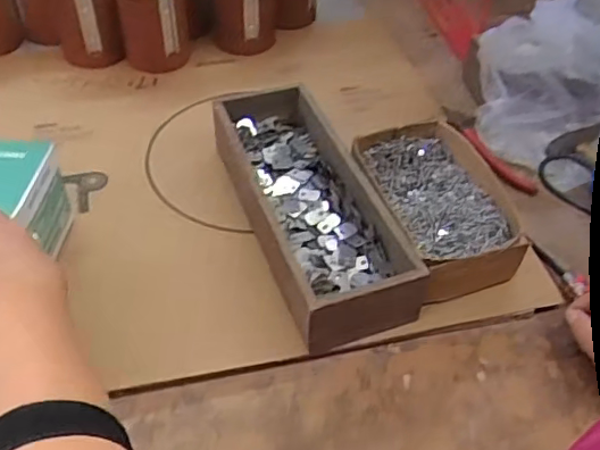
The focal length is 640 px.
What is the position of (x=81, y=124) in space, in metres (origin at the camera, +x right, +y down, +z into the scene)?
(-0.244, -0.112, 0.715)

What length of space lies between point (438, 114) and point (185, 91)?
0.30 meters

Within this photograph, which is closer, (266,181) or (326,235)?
(326,235)

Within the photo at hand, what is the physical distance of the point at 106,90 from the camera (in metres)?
0.76

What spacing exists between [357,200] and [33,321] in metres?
0.34

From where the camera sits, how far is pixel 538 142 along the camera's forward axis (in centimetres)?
70.9

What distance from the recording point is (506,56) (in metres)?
0.68

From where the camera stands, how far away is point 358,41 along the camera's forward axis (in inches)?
34.60

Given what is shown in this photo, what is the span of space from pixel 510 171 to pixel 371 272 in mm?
252

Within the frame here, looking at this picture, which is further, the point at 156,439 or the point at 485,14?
the point at 485,14

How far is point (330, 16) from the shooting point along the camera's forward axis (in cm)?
100.6

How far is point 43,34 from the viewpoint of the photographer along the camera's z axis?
0.78 meters

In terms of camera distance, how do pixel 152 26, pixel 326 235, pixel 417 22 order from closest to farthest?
pixel 326 235 → pixel 152 26 → pixel 417 22

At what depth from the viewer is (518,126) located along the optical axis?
708 mm

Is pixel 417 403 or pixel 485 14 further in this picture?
pixel 485 14

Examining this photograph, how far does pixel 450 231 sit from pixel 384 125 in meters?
0.22

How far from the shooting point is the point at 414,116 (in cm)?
77.2

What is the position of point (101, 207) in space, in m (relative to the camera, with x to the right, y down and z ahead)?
(-0.192, -0.017, 0.623)

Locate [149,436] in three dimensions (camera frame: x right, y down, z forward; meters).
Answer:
(-0.112, 0.158, 0.479)

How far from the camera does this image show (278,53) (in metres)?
0.81

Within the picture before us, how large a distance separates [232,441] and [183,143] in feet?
1.13

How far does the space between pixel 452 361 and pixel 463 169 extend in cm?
20.0

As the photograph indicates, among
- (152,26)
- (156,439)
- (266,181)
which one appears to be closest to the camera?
(156,439)
